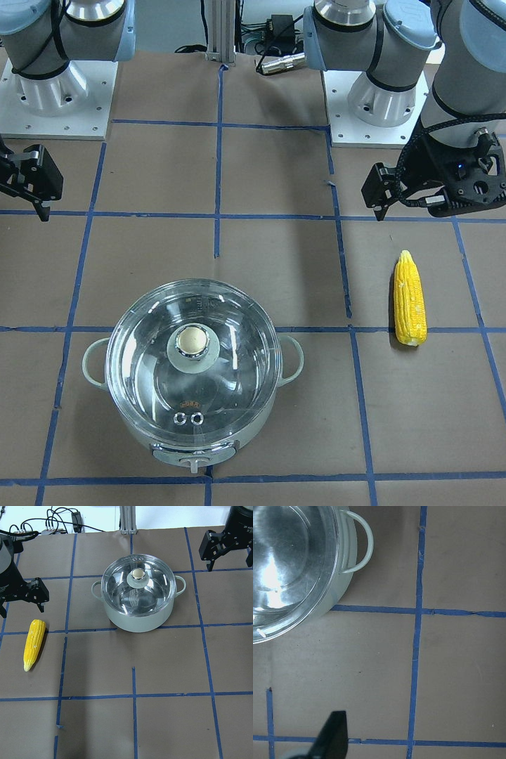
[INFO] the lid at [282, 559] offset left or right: Left: 18.7 cm
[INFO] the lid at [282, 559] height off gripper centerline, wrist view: Up: 10.6 cm
